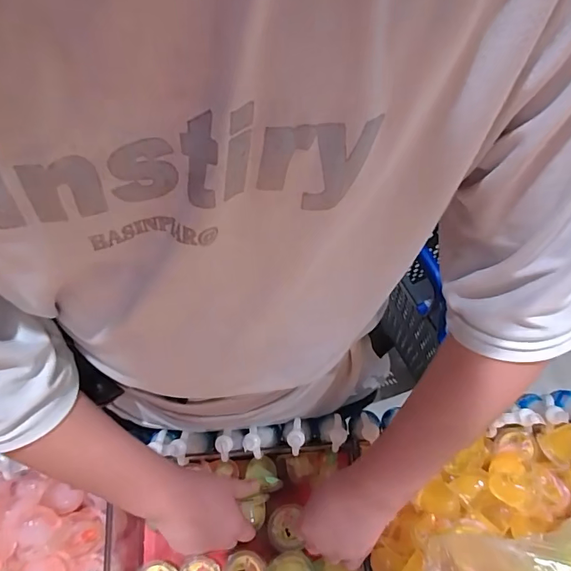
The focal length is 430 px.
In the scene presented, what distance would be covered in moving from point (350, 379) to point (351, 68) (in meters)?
0.363

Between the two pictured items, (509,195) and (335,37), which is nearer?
(335,37)

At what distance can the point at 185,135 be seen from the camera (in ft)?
0.694

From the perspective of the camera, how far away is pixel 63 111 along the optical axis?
190 mm

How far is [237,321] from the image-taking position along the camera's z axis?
297 millimetres

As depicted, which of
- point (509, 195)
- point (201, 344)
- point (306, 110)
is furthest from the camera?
point (201, 344)

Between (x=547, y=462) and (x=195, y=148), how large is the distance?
19.37 inches

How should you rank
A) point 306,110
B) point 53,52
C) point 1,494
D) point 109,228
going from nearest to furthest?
point 53,52 → point 306,110 → point 109,228 → point 1,494

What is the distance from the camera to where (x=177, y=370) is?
33.5 centimetres

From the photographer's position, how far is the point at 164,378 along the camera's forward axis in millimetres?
345

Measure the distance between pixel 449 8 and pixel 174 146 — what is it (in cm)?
12.9

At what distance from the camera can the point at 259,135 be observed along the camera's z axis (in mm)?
207

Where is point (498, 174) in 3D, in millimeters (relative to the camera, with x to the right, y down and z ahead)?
(128, -64, 263)

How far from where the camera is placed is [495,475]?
0.432 m

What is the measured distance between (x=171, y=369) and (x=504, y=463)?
15.63 inches

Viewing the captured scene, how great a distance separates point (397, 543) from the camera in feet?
1.521

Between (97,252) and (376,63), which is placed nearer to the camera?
(376,63)

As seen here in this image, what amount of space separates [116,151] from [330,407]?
39.8cm

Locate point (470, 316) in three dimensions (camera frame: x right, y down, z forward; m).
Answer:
(0.149, 0.026, 0.337)

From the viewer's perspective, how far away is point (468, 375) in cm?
34.2

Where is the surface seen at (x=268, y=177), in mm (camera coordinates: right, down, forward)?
(-7, -50, 223)

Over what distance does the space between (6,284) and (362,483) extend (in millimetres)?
330
